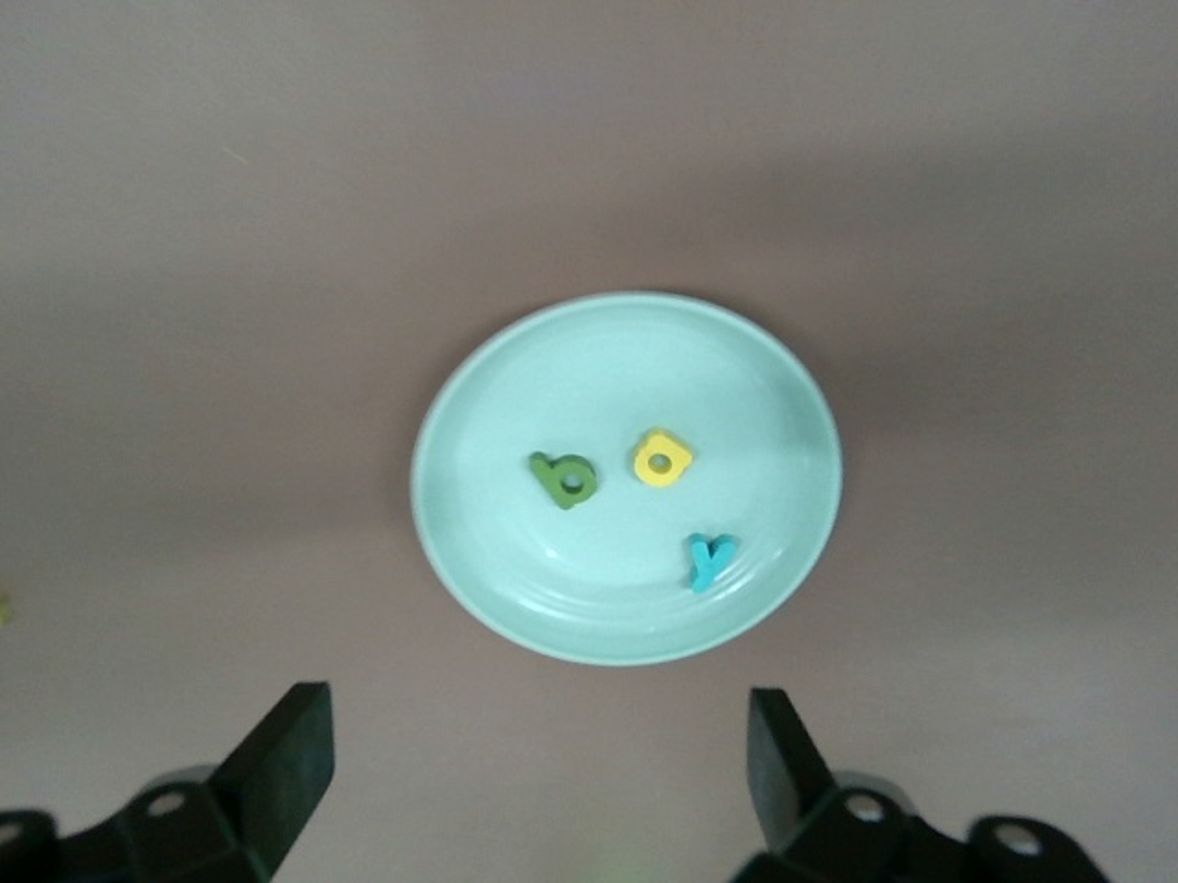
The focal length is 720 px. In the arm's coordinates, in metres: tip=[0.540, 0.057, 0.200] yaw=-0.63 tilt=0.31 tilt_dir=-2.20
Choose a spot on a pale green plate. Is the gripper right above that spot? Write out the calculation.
Pale green plate: at (582, 584)
Going straight down, the gripper lands at: (564, 407)
Offset right in the image ≈ 0.006 m
Offset up in the image ≈ -0.102 m
Image right, in the arm's axes = (cos(yaw), sin(yaw)) = (cos(-0.63), sin(-0.63)) = (0.808, -0.589)
Image up, in the arm's axes = (-sin(yaw), cos(yaw)) = (0.589, 0.808)
Move = offset right × image right + offset up × image up = 0.006 × (0.808, -0.589) + (-0.102) × (0.589, 0.808) = (-0.055, -0.086) m
New position = tip + move = (0.540, 0.057) + (-0.055, -0.086) = (0.485, -0.029) m
Length of the move = √((-0.055)² + (-0.086)²) = 0.102 m
Lined up (within 0.02 m)? 0.102 ≥ 0.02, so no
